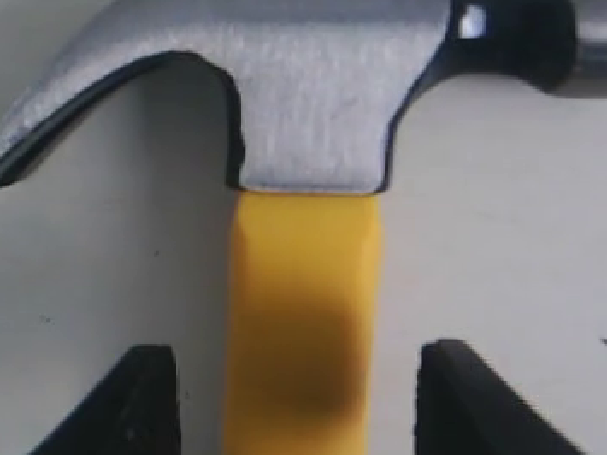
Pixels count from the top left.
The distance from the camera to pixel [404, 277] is 6.2 in.
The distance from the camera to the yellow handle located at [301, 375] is 5.0 in.
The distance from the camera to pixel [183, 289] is 6.3 in.
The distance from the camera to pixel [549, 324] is 6.2 in.
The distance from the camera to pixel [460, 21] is 4.8 in.
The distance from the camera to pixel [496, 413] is 3.8 in.
